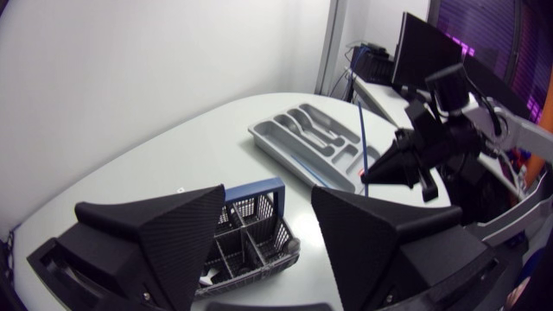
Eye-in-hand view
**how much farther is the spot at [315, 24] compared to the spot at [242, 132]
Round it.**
About 33 centimeters

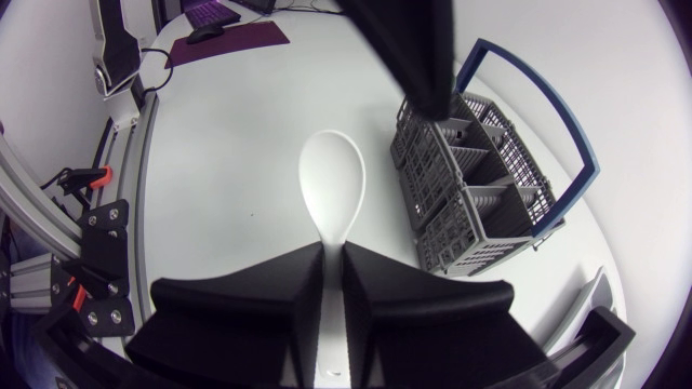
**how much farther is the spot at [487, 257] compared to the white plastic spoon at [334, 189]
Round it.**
About 10 centimeters

